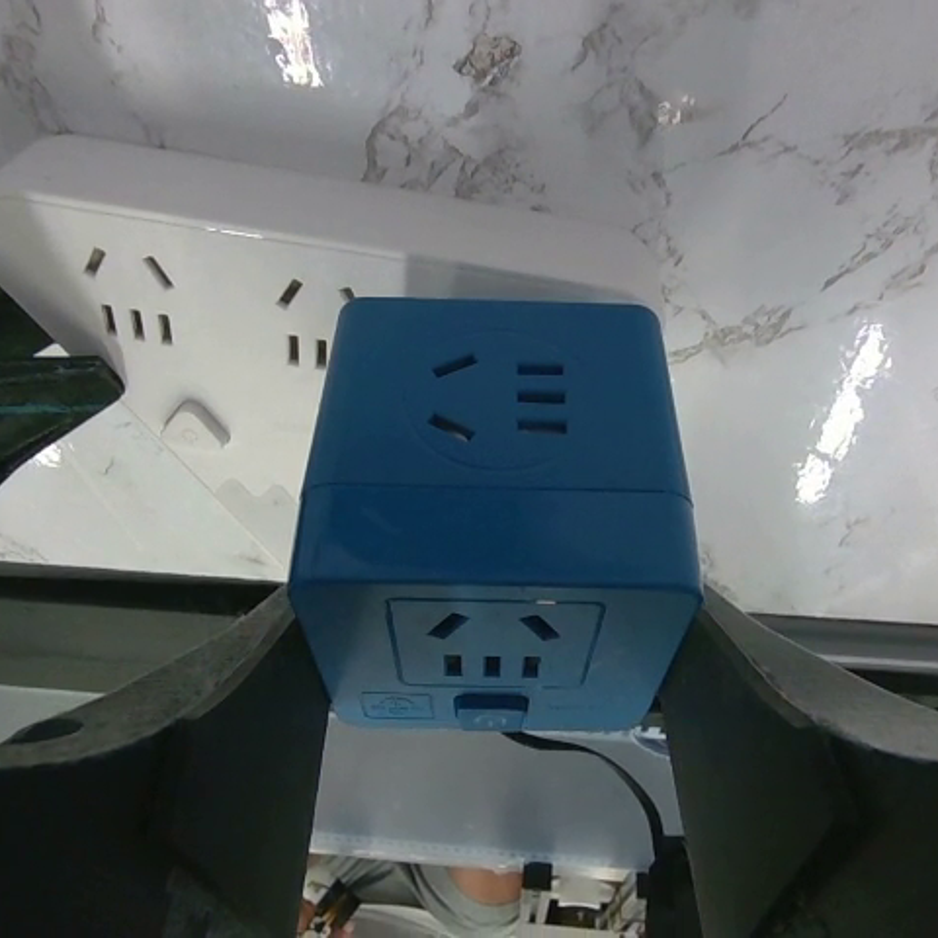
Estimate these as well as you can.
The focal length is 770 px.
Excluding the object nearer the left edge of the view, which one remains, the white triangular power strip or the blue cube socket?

the blue cube socket

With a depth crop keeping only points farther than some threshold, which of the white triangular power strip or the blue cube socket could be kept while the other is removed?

the white triangular power strip

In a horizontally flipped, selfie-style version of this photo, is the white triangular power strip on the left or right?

right

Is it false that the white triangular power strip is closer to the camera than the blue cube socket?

yes

